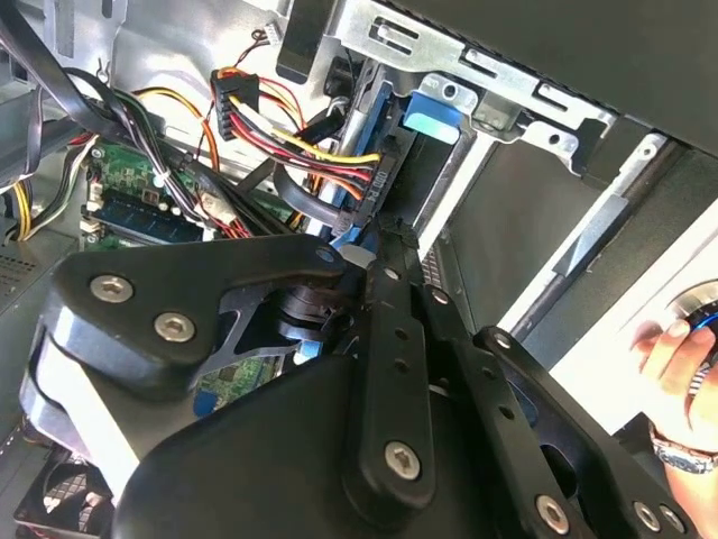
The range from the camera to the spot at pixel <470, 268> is 26 cm.
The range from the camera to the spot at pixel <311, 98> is 28 cm.
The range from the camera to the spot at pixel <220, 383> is 42 cm.
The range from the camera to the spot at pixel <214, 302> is 8 cm.
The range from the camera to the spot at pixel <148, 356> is 7 cm.
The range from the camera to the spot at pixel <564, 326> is 16 cm.
